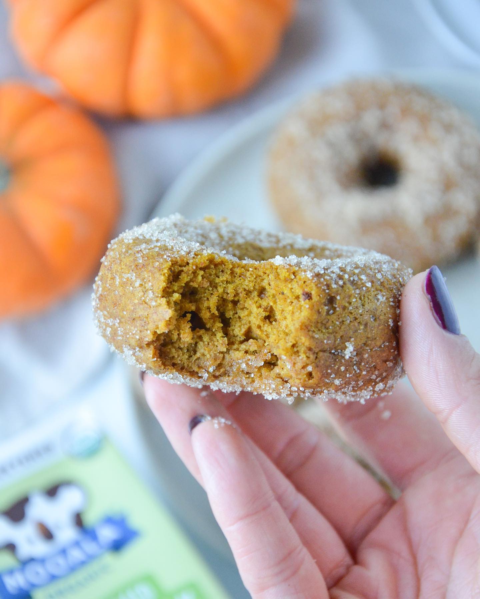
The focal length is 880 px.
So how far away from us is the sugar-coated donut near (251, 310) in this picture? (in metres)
0.21 metres from the camera.

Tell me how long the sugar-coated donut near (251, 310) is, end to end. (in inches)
Probably 3 inches.

